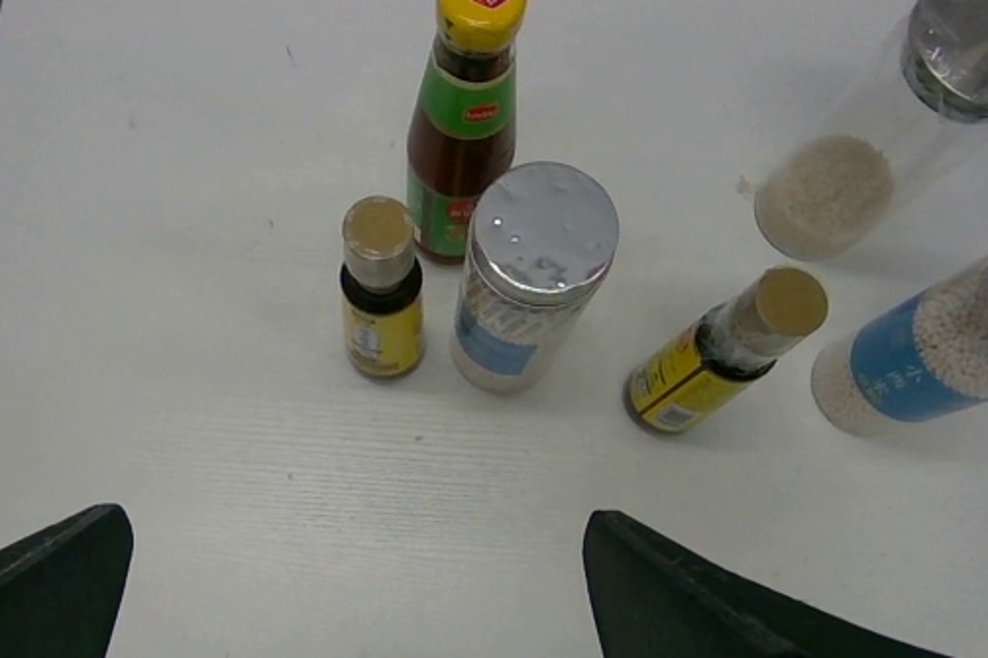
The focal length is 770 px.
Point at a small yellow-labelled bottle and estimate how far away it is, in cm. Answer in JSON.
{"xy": [382, 275], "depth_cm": 30.5}
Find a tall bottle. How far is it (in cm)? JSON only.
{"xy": [460, 146], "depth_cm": 33.3}
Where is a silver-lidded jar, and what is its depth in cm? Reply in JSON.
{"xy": [543, 236], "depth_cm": 29.3}
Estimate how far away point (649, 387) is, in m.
0.392
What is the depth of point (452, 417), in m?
0.431
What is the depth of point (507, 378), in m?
0.400
